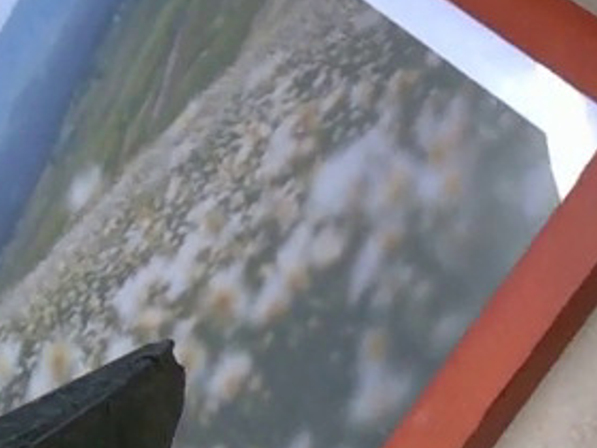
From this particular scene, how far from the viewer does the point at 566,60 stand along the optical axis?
26.4cm

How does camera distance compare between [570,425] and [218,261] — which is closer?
[570,425]

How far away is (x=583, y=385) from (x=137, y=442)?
156 millimetres

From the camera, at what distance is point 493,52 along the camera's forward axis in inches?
11.11

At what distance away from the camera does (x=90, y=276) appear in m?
0.381

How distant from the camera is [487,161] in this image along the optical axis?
0.912ft

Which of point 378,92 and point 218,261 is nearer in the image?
point 378,92

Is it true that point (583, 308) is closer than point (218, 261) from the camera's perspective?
Yes

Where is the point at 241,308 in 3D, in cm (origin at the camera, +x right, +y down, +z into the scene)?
(-1.8, 2.9, 32.9)

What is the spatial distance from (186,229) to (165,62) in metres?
0.069

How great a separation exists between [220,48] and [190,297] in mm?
94

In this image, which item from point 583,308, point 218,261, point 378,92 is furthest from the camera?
point 218,261

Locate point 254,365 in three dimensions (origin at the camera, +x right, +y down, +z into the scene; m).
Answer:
(-0.013, 0.048, 0.321)

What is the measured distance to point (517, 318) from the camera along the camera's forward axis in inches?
10.22

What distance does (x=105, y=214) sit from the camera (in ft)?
1.251

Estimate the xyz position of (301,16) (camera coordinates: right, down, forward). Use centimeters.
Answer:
(0.2, -7.4, 33.6)

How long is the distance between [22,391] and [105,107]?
11.7 cm

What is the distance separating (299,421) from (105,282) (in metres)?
0.109

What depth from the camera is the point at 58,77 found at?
417 mm

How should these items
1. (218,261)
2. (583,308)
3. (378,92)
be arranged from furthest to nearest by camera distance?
(218,261) → (378,92) → (583,308)

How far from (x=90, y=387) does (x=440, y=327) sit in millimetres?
163

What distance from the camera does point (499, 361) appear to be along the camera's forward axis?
26.0 cm

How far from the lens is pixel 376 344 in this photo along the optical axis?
0.291 metres
